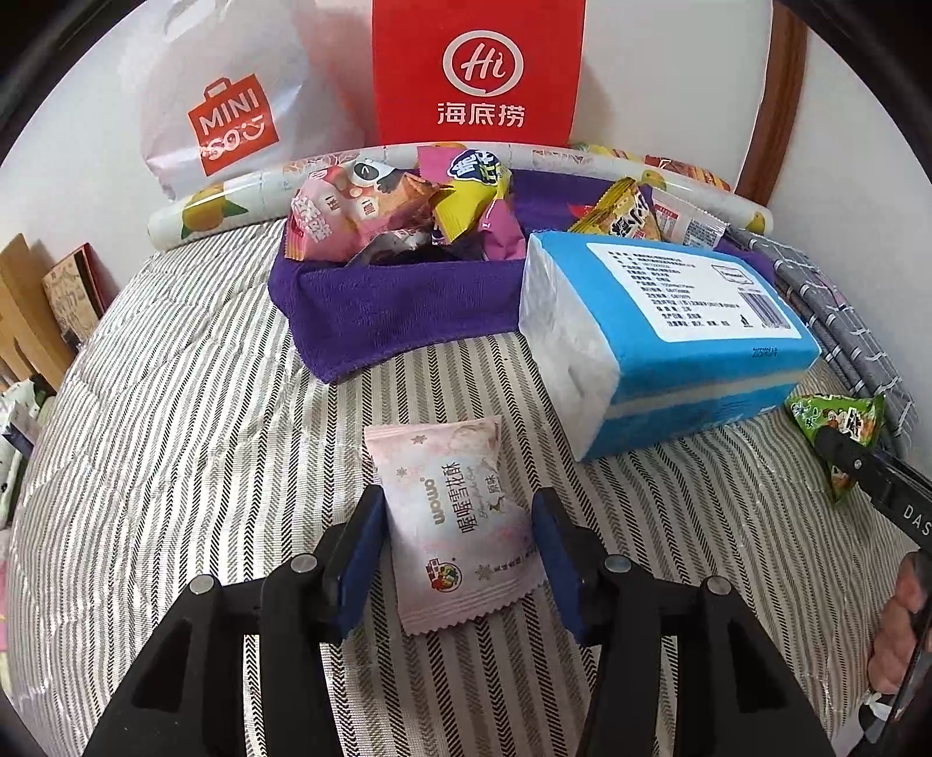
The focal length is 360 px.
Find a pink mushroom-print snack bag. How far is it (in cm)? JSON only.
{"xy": [464, 550], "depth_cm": 10.7}
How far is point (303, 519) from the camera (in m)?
0.12
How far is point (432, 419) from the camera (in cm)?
15.0
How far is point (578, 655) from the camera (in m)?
0.09
